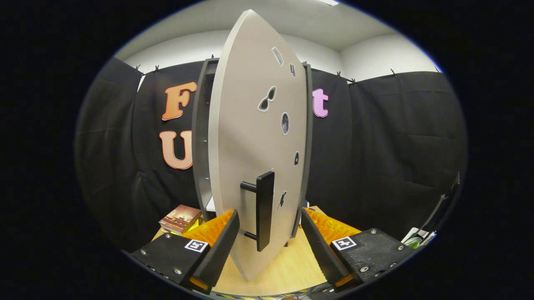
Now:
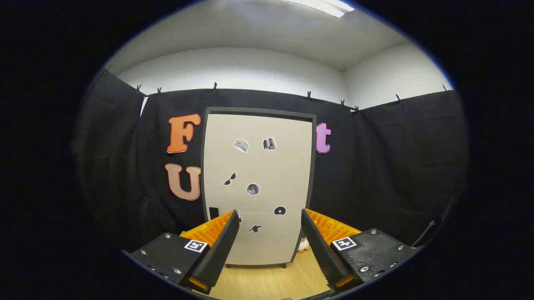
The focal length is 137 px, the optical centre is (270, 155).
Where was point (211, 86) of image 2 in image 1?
[208, 58]
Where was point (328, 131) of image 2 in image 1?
[326, 97]
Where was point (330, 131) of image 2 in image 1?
[327, 97]
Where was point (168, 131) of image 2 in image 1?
[164, 100]
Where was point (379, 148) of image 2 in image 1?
[378, 117]
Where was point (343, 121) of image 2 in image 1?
[340, 90]
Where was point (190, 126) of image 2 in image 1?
[187, 93]
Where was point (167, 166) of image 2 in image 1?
[161, 134]
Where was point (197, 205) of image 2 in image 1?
[190, 174]
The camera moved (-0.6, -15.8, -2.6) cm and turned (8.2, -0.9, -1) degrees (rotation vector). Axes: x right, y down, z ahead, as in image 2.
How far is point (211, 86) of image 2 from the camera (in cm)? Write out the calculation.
Same point in image 1: (208, 58)
Lens distortion: too large to triangulate
Depth ≈ 103.0 cm
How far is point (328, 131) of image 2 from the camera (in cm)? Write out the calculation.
Same point in image 1: (326, 97)
Lens distortion: too large to triangulate
Depth ≈ 105.6 cm
